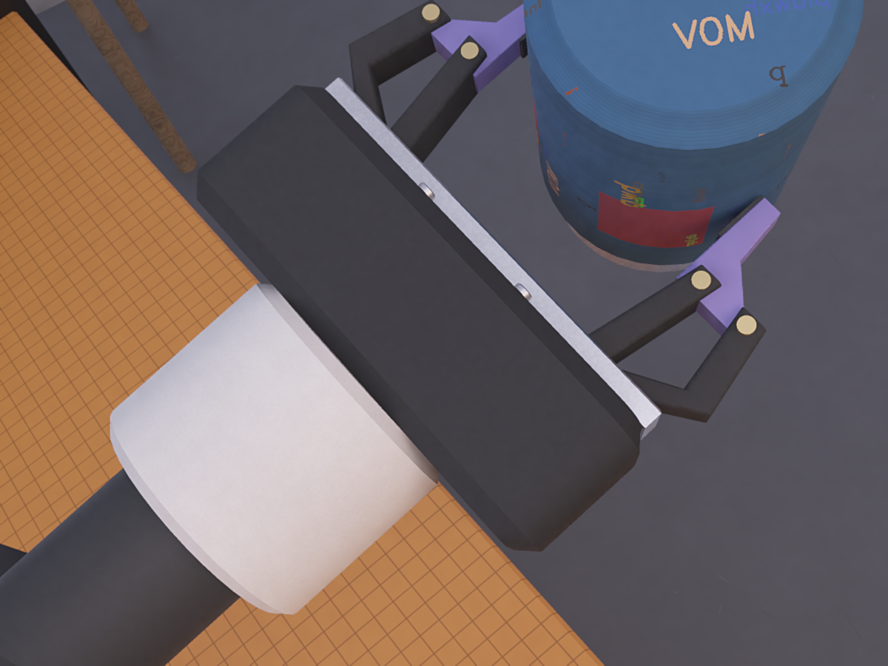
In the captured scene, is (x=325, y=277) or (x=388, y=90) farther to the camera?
(x=388, y=90)

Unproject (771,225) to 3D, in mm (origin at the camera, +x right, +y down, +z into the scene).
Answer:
(80, -26, 287)

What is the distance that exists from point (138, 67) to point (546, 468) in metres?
1.79

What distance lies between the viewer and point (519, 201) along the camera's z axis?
1513 millimetres

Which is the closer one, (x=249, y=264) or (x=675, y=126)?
(x=675, y=126)

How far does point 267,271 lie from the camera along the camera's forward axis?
0.28m

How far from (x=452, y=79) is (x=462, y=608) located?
0.25 m

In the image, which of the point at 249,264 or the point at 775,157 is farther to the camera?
the point at 249,264

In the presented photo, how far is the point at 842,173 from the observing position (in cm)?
139.7

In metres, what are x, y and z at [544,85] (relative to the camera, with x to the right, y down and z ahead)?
(0.022, -0.054, 0.257)

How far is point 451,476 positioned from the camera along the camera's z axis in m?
0.26

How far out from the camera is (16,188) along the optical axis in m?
0.71

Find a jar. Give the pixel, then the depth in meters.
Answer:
[676,112], 0.238 meters

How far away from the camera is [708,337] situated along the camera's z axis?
1320mm

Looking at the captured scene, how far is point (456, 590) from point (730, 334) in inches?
9.34

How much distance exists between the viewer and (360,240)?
273mm

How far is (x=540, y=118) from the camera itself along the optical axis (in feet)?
0.94

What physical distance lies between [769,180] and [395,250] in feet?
0.30
